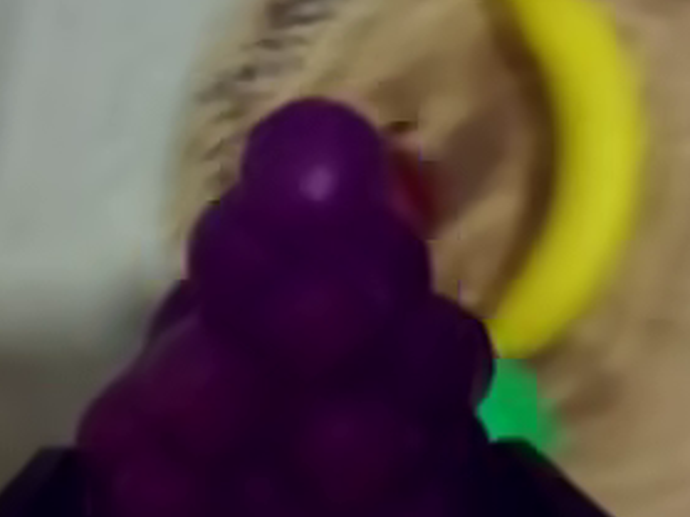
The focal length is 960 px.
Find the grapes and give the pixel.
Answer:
[315,310]

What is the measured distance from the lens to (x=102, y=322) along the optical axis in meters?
0.388

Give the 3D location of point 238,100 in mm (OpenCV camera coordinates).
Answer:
(-43, -65, 386)

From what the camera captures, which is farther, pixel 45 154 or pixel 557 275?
pixel 45 154

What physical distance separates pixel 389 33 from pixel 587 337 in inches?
5.74

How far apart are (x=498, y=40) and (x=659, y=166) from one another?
83 mm

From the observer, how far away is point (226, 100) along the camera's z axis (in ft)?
1.270

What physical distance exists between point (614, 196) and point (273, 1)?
0.160 meters

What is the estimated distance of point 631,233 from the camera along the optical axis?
0.373 metres

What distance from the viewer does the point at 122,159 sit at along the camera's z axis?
39.0cm

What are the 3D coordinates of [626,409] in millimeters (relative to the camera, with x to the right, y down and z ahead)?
(114, 61, 371)

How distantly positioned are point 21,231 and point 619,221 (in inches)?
9.58

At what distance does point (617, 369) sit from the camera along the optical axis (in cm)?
37.2

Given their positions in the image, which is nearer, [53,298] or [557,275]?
[557,275]

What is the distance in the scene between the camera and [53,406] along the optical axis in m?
0.387

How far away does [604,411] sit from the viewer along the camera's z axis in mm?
371

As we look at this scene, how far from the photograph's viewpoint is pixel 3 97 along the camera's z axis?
394 mm
